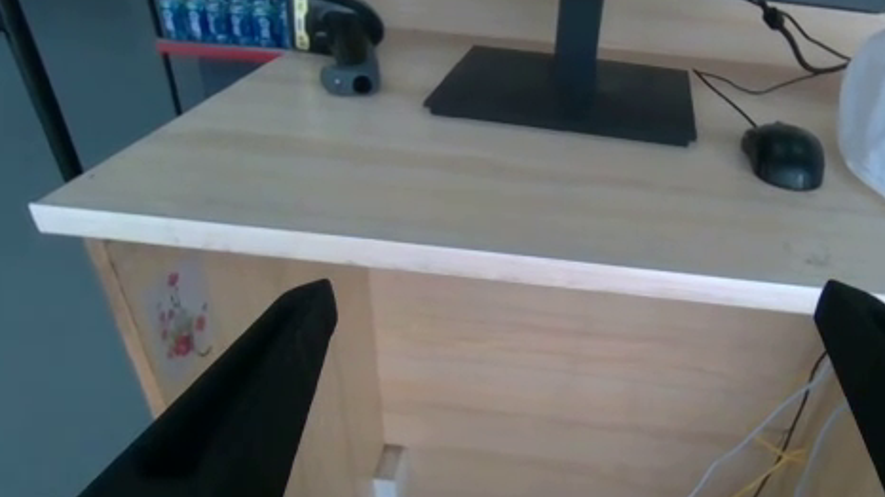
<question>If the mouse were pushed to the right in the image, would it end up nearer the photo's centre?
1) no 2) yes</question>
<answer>1)</answer>
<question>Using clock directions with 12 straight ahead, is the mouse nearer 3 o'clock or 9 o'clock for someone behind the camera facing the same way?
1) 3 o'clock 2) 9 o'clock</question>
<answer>1)</answer>
